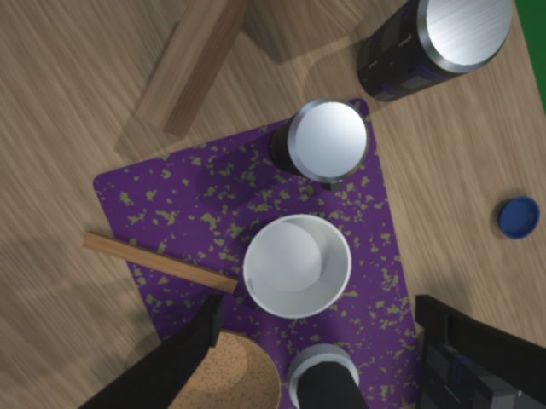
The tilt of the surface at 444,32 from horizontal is 0°.
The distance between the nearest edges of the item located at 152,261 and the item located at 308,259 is 2.0 cm.
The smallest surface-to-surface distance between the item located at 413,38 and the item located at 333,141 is 7.6 cm.
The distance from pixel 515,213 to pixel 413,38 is 29.0 cm.
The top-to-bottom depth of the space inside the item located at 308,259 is 3.5 cm.
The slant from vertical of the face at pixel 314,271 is 90°.
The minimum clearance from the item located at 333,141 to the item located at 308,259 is 4.0 cm.
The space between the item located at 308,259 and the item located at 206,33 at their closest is 12.0 cm.
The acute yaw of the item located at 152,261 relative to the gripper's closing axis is 21°.
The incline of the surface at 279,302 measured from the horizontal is 75°.
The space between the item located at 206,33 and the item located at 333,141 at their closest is 7.8 cm.
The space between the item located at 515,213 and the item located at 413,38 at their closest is 19.0 cm.
